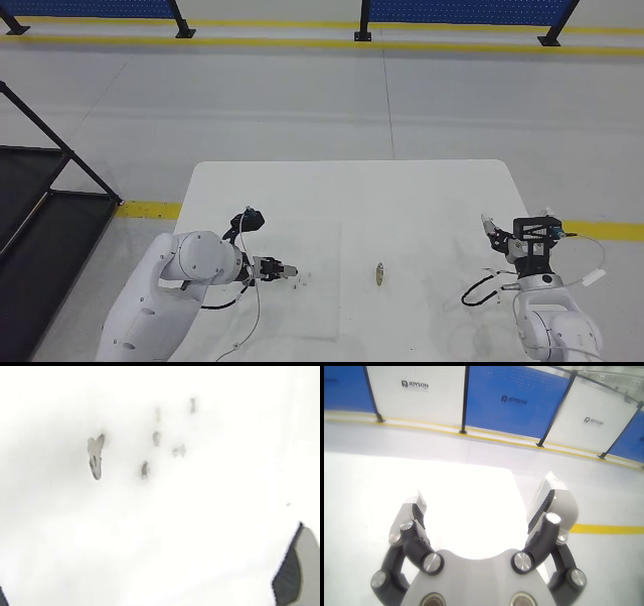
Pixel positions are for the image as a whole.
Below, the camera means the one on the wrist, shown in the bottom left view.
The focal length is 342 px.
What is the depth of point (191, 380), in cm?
19.0
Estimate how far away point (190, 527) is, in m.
0.239
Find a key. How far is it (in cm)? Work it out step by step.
Pixel: (95, 458)
Edges: (92, 476), (97, 436)
Apparent size = sqrt((97 - 92)^2 + (476 - 436)^2) = 40 px
True size: about 2.1 cm
Depth = focal length * true size / apparent size = 342 * 2.1 / 40 = 18.0 cm
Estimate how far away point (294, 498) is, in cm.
28.2
